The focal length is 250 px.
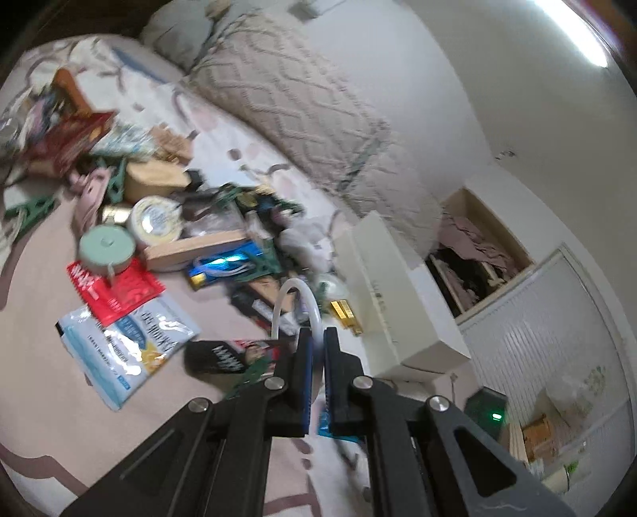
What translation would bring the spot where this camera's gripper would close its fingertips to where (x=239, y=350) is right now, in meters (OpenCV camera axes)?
(-0.053, 0.019, 0.028)

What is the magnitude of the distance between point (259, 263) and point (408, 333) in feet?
0.744

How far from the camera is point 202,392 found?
14.6 cm

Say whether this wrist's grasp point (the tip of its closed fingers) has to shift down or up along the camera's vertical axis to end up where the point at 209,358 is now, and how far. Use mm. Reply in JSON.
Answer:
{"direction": "down", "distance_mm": 26}

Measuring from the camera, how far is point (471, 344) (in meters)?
1.076

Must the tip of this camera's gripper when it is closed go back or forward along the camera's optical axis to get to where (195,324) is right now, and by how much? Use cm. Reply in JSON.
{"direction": "forward", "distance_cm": 4.3}

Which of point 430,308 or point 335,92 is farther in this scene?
point 335,92

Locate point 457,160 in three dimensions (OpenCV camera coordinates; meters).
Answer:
(0.949, -0.759, 1.313)

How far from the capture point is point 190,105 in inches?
12.93

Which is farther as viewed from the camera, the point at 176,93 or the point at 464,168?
the point at 464,168

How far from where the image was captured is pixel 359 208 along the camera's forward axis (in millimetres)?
938

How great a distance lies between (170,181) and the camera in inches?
8.30

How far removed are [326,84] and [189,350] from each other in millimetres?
821

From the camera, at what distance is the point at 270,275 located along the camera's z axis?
270 millimetres

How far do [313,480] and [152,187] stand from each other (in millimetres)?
302

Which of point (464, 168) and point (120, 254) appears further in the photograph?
point (464, 168)

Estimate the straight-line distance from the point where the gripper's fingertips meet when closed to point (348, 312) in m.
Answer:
0.251

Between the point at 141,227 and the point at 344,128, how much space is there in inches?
30.42

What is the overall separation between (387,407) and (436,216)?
1.339m

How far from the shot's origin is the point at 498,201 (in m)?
1.209

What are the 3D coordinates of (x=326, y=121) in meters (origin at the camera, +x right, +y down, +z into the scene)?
(0.033, -0.499, 0.693)

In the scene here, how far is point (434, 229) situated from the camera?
3.954ft

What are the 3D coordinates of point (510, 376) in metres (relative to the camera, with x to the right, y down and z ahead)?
(0.971, 0.515, 0.853)

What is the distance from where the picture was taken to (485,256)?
1.208m

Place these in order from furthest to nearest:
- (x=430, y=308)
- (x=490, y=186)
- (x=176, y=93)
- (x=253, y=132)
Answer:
(x=490, y=186)
(x=253, y=132)
(x=430, y=308)
(x=176, y=93)

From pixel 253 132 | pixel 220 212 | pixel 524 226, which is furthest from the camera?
pixel 524 226

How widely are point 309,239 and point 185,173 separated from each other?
17.8 cm
